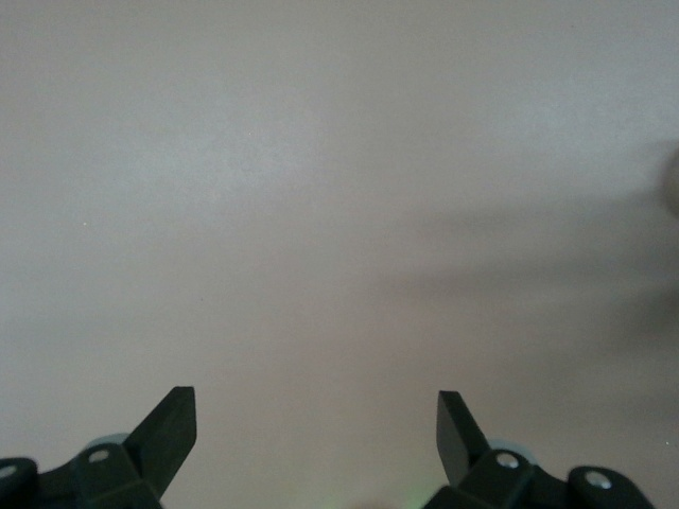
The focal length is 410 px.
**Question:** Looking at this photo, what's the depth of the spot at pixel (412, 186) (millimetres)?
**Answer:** 580

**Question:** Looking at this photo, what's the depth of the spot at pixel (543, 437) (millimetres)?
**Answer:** 630

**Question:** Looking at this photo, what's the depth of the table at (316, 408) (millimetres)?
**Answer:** 638

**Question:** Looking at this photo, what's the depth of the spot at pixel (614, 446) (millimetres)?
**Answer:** 627

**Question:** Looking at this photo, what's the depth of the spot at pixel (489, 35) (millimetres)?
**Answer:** 546

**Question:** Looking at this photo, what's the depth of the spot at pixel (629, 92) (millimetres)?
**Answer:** 551

